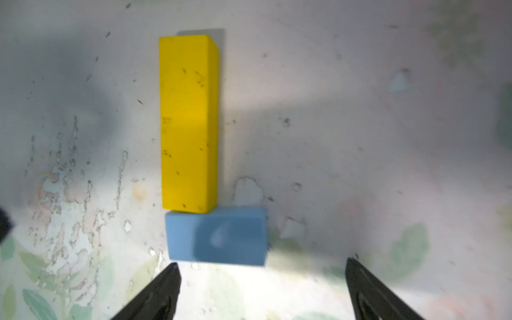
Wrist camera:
> For the TCP to reach the long yellow block at <189, 55>, what translation is needed in the TCP frame?
Left by 3.7 cm; up by 9.4 cm; forward by 4.6 cm.
> Tell me the gap between the fingertips and the blue block at <223, 236>.
2.4 cm.
